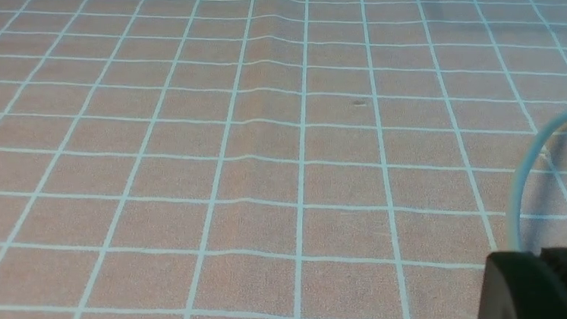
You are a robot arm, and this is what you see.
For point [96, 194] and point [188, 298], which is farther from the camera?
Point [96, 194]

Checking: how far is point [557, 196] from my camera right now?
370 mm

Find which of point [220, 197] and point [108, 77] lies farther from the camera.
Point [108, 77]

Which object, point [499, 160] or point [22, 57], has more distance to the camera?
Point [22, 57]

